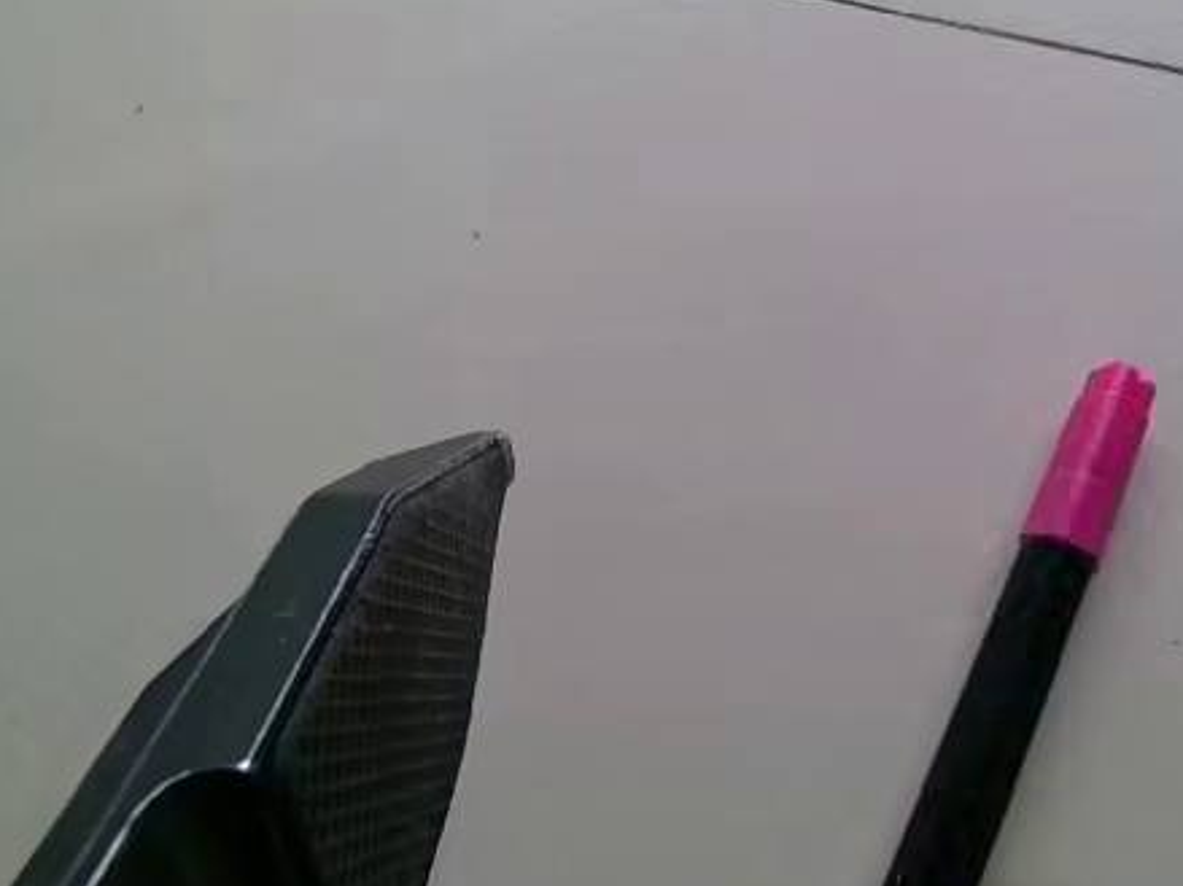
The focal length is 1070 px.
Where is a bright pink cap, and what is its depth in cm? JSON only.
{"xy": [1100, 451], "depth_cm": 16.6}
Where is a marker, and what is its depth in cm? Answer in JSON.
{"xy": [968, 755], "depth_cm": 14.5}
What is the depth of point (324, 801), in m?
0.06
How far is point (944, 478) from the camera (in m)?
0.17
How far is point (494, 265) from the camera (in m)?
0.20
